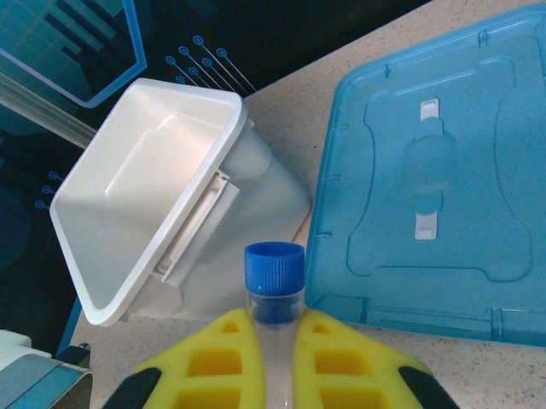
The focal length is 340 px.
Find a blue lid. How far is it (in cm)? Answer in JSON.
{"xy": [427, 234], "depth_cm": 30.8}
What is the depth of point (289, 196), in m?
0.371
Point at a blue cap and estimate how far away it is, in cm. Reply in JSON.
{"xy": [274, 263], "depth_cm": 8.3}
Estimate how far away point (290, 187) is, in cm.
36.8
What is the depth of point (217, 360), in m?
0.071
